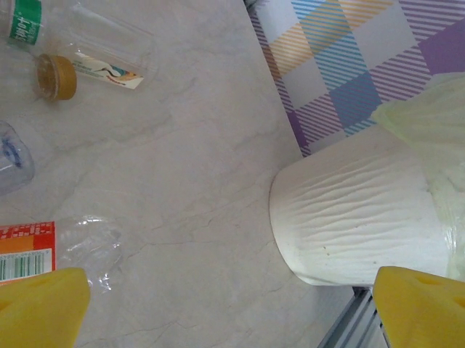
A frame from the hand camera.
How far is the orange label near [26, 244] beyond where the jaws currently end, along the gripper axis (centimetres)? 7.4 centimetres
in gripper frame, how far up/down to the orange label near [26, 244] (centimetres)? down 4.6 centimetres
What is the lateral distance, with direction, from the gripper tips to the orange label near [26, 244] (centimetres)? left 12.9 centimetres
